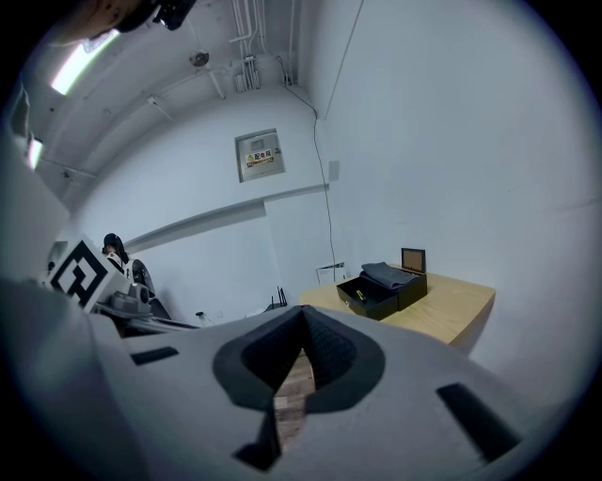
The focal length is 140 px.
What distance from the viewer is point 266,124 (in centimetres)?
128.5

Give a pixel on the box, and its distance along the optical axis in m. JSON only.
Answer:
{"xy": [380, 290], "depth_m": 0.464}

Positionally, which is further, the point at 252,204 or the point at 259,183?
the point at 252,204

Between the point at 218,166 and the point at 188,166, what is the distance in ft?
1.362

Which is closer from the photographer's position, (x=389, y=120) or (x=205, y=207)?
(x=389, y=120)

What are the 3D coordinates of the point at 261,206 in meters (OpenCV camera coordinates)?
(-0.408, -0.322, 1.412)

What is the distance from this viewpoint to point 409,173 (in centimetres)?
52.0

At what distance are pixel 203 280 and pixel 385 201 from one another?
1.839 metres

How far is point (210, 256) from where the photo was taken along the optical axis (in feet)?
4.524

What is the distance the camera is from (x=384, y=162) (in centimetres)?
66.1

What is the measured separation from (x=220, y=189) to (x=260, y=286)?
1065 millimetres

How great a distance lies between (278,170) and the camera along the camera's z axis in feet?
4.363

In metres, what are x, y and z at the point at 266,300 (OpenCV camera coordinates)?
(-0.368, 0.663, 1.400)

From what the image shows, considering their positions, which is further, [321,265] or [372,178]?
[321,265]

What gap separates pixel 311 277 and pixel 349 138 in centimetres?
124.6

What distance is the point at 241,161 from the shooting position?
1.311 metres

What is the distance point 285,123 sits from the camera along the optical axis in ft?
4.237

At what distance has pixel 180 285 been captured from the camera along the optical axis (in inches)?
53.16
